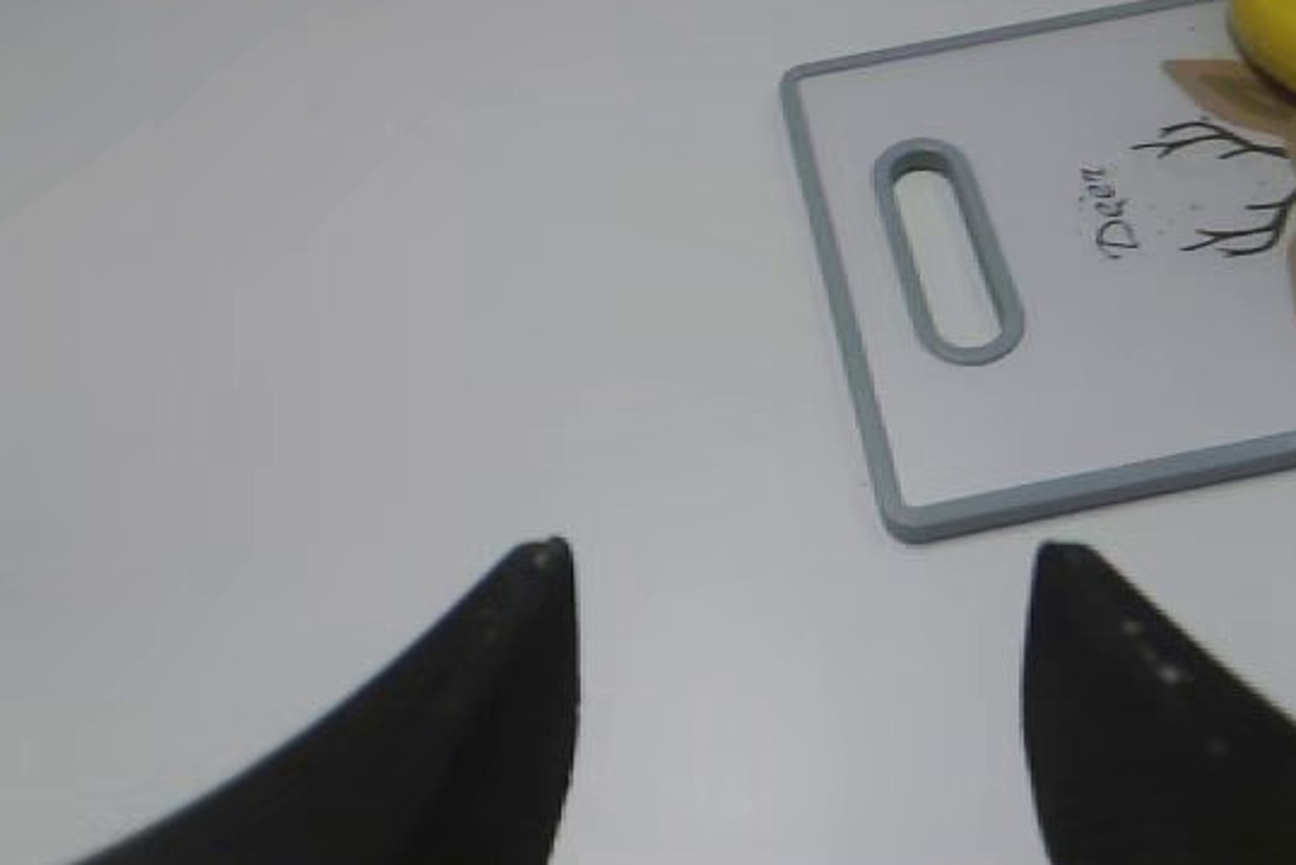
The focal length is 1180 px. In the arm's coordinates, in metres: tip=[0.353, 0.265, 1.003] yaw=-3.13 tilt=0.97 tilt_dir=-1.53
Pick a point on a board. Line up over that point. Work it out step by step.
Board: pixel (1155, 473)
Going straight down, the gripper lands: below the image
Error right in the image ≈ 0.109 m
Error up in the image ≈ 0.139 m
Image right, in the arm's axes = (cos(yaw), sin(yaw)) = (cos(-3.13), sin(-3.13)) = (-1.000, -0.012)
Image up, in the arm's axes = (-sin(yaw), cos(yaw)) = (0.012, -1.000)
Move = error right × image right + error up × image up = 0.109 × (-1.000, -0.012) + 0.139 × (0.012, -1.000) = (-0.107, -0.140) m
Goal = tip + move = (0.353, 0.265) + (-0.107, -0.140) = (0.246, 0.125) m
Length of the move = √((-0.107)² + (-0.140)²) = 0.176 m
Lined up before moving (within 0.02 m)? 0.176 ≥ 0.02, so no
